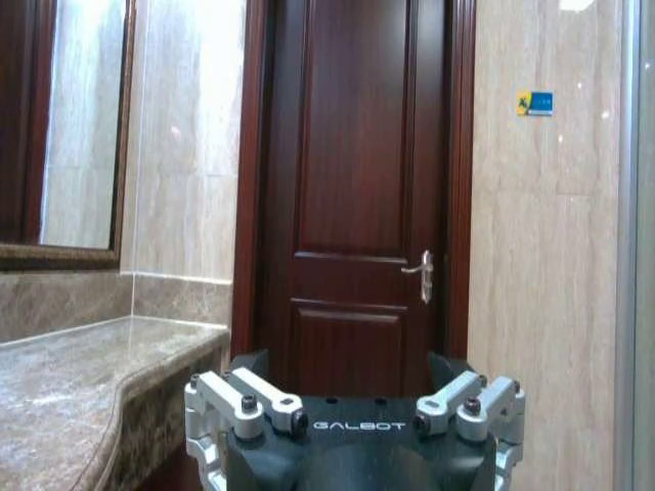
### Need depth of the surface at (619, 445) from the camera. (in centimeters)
about 107.3 cm

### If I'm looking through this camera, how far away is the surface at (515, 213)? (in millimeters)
about 1150 mm

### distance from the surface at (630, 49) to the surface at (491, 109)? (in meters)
about 0.479 m

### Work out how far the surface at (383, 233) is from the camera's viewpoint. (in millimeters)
about 1263 mm

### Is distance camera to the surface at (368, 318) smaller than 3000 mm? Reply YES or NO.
YES

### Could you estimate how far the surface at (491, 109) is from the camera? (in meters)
about 1.173 m

